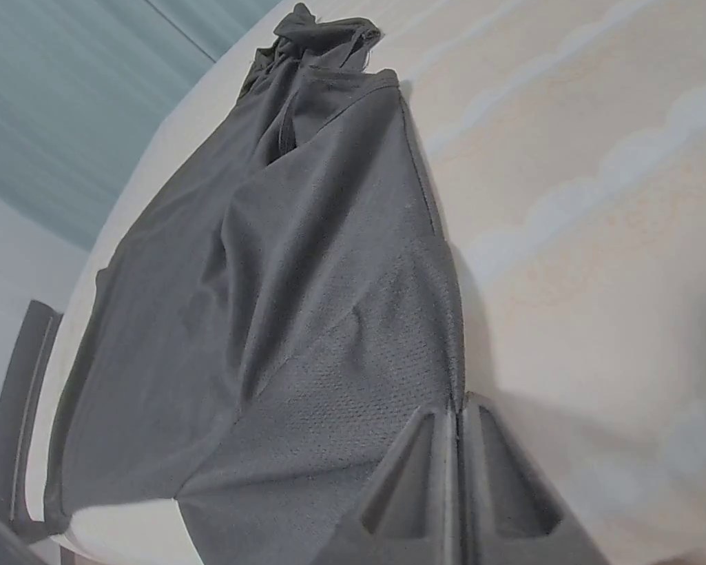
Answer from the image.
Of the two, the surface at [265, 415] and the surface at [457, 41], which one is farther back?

the surface at [457, 41]

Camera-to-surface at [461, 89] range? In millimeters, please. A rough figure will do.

155 mm

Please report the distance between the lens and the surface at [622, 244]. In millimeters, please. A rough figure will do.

80 mm

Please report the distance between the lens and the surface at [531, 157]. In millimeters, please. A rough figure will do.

112 mm

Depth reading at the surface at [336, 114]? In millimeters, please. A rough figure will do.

210 mm

